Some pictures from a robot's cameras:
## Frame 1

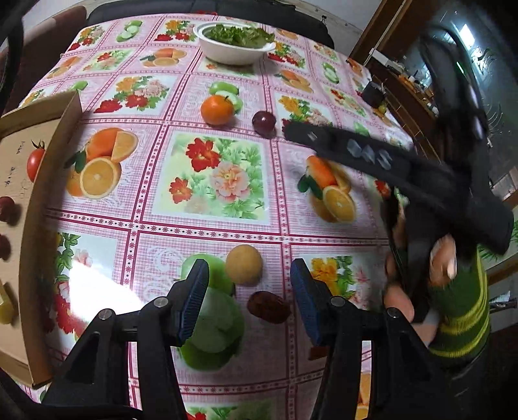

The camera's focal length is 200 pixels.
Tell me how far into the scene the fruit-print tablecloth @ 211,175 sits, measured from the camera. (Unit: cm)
17.5
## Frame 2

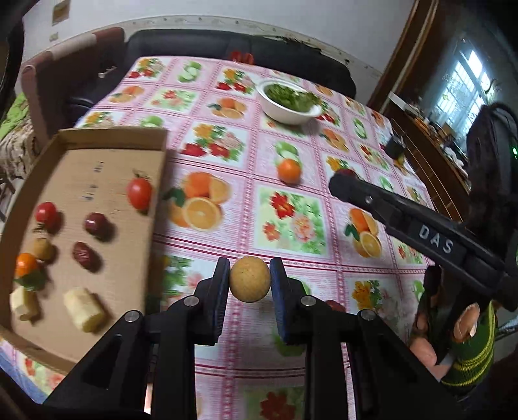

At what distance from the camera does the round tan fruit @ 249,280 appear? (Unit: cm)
10.6
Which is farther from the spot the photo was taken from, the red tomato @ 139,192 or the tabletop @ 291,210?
tabletop
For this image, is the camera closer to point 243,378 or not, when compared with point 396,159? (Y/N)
Y
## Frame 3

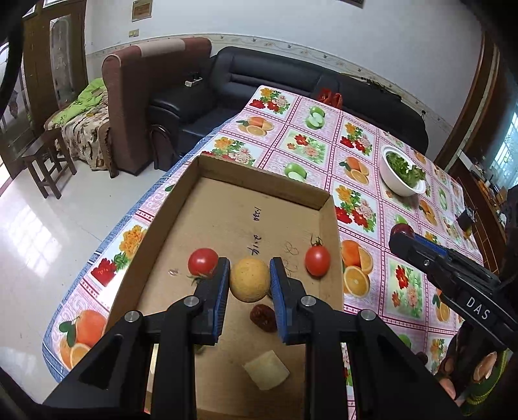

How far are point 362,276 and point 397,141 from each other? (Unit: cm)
48.4
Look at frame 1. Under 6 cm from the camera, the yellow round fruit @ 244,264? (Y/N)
N
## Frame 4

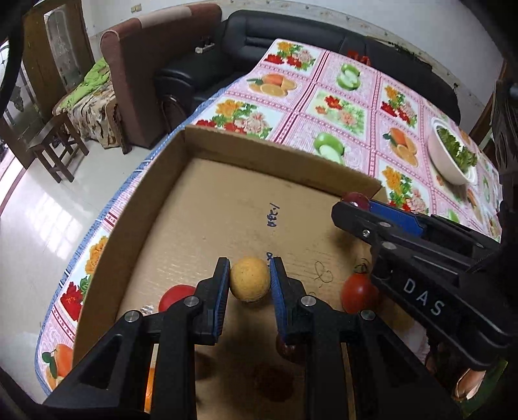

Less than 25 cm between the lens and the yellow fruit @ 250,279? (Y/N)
Y
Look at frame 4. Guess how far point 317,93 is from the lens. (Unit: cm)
28.7
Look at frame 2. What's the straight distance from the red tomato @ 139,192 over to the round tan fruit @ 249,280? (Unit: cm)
15.2
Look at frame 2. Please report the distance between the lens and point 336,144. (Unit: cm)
39.8
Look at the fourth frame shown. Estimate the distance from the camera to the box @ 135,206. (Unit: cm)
13.7
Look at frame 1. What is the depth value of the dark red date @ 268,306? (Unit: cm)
12.3
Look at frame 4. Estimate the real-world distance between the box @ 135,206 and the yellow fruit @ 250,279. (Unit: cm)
10.2
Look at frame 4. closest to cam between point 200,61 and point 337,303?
point 337,303
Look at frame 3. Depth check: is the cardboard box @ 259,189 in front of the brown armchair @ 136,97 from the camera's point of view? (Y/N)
Y
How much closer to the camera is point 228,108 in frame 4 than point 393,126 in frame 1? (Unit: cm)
10.9
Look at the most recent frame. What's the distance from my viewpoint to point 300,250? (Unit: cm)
15.7
